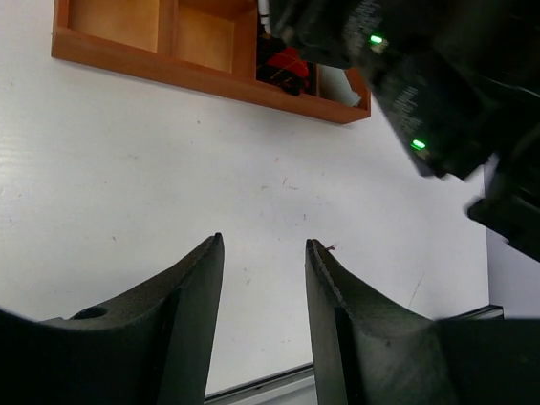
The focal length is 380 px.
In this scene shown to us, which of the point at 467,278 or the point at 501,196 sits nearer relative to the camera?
the point at 501,196

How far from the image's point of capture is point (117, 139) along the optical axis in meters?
0.346

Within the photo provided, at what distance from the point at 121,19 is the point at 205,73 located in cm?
9.3

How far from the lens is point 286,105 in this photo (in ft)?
1.415

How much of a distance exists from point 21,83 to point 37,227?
4.66 inches

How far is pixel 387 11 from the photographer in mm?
184

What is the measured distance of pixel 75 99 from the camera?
0.328 meters

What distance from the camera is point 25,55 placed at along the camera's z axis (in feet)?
1.010

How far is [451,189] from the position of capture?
659 mm

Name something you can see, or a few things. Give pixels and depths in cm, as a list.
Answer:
- tray (205, 75): 35.1 cm

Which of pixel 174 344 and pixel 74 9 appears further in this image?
pixel 74 9

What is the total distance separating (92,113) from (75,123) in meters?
0.018

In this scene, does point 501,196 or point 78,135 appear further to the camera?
point 78,135

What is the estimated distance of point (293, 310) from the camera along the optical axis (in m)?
0.451

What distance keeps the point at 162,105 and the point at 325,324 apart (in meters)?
0.331

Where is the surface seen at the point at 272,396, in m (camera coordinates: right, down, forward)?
(0.003, 0.222, 0.425)

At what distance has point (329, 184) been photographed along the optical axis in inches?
19.35

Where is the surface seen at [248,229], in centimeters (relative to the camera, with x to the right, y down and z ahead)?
(-2.4, 3.0, 42.0)
